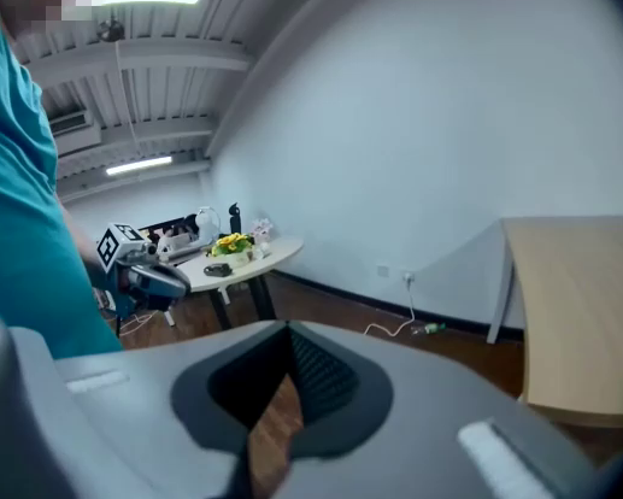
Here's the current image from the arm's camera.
Tell me the depth offset from the spot at (156, 254) to the spot at (205, 162).
Options: 5.6 feet | 8.9 feet
=> 8.9 feet
What's the depth of the spot at (218, 183) in this frame?
Options: 4.6 feet | 9.5 feet | 2.2 feet | 19.7 feet
=> 9.5 feet
Guess how far the spot at (334, 84) is from the lens.
Options: 3.3 feet | 2.3 feet
=> 3.3 feet
How far is the spot at (209, 88) from me, looking through this camera?
Options: 3.2 feet | 13.8 feet | 8.5 feet | 5.2 feet
=> 5.2 feet
From the viewpoint of this shot, is the spot at (352, 145) under 2 feet away?
Options: Yes | No
=> No
What's the camera depth reading for the spot at (270, 183)?
Options: 3.0 feet | 6.1 feet
=> 6.1 feet
How far is the spot at (156, 254) away from the spot at (334, 84)?
Options: 4.7 feet | 7.6 feet
=> 4.7 feet
